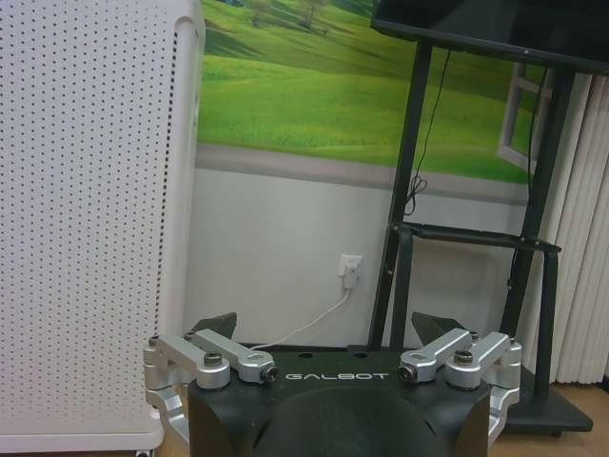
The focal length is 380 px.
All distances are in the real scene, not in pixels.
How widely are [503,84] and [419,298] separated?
86.5cm

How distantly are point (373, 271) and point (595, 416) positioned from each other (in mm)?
921

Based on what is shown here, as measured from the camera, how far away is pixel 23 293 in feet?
2.428

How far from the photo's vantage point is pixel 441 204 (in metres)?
1.423

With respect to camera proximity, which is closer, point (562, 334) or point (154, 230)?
point (154, 230)

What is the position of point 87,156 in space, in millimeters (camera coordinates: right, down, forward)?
(-422, -148, 713)

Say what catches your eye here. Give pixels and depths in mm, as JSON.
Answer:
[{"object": "wall socket", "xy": [351, 269], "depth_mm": 1393}]

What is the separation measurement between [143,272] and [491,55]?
3.833 feet

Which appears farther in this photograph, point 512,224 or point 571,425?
point 512,224

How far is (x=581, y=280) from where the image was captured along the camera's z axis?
1411 mm

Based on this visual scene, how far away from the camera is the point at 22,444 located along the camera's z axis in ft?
2.610

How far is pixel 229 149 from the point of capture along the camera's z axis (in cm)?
126.9

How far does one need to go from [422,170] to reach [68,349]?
47.57 inches

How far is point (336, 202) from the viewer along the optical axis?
4.463ft

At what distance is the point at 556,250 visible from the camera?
3.962ft

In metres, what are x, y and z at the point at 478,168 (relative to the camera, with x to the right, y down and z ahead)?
(0.653, -0.250, 1.418)

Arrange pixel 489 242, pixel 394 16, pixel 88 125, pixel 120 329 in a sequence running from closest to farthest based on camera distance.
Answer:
pixel 88 125 → pixel 120 329 → pixel 394 16 → pixel 489 242

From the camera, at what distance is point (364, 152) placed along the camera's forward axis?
1341 mm
